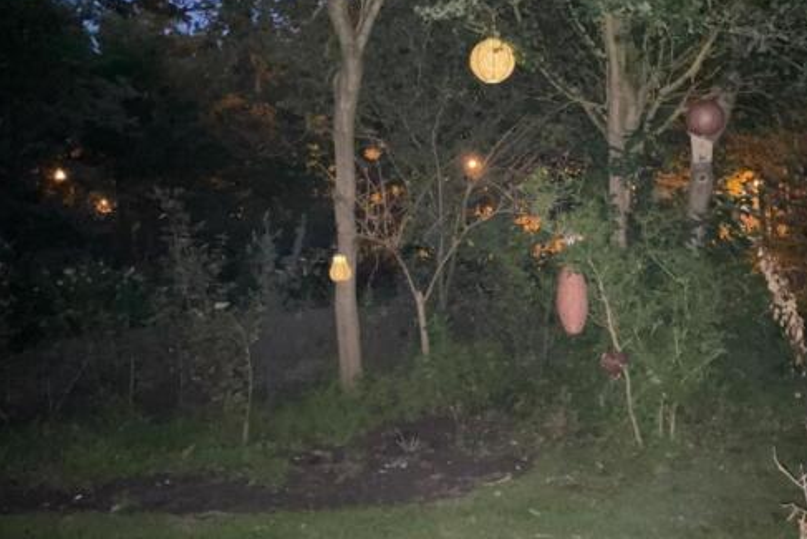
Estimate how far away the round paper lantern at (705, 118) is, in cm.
791.6
